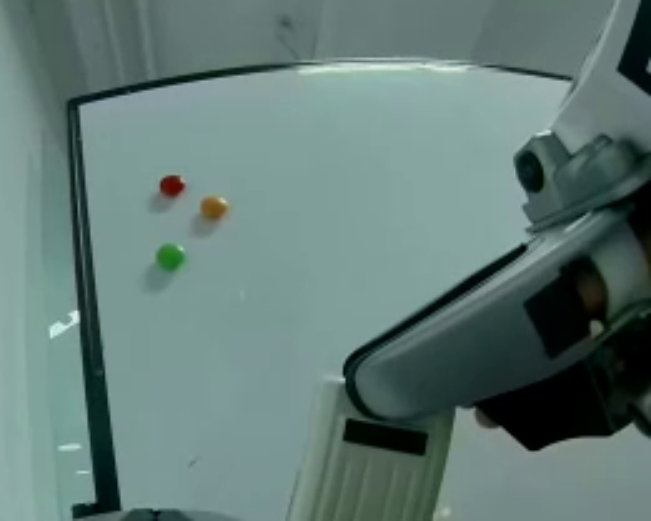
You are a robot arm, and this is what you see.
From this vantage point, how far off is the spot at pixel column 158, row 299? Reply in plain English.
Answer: 0.329 m, roughly.
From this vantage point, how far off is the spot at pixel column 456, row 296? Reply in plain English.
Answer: 0.133 m, roughly.
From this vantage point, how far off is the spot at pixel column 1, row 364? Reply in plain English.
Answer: 0.493 m, roughly.
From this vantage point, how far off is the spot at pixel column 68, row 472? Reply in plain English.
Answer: 0.598 m, roughly.
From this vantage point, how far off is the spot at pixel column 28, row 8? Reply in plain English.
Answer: 1.390 m, roughly.
